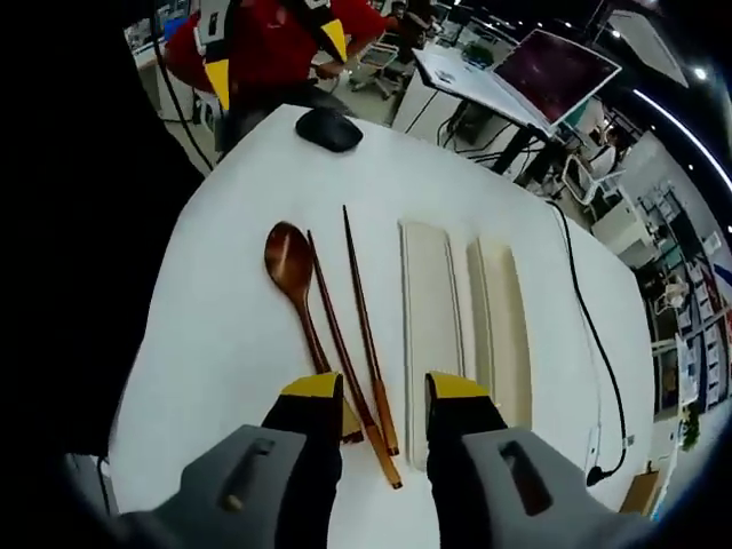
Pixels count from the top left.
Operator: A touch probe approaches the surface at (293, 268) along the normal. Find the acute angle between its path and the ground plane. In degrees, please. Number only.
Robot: 72
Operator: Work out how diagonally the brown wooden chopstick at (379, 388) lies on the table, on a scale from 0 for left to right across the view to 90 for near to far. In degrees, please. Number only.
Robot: 76
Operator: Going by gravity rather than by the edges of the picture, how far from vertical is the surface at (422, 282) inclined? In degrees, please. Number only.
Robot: 90
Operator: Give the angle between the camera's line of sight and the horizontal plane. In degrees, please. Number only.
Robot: 59
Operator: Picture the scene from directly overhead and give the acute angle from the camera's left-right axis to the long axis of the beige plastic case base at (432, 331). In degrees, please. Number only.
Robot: 88
